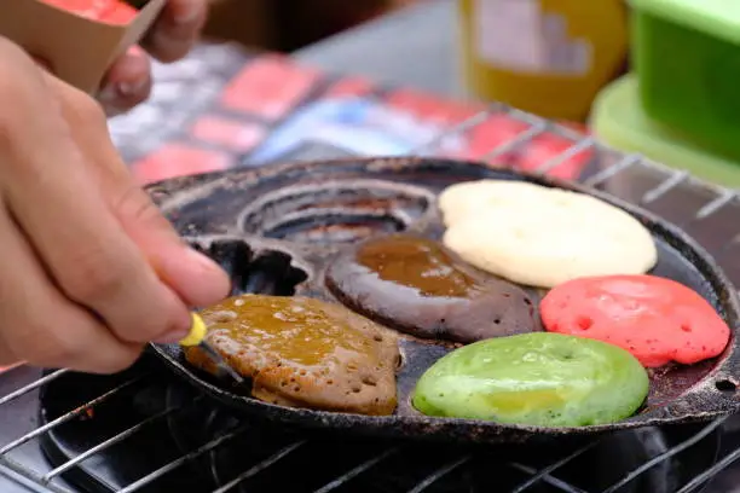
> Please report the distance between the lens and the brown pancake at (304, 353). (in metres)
About 0.53 metres
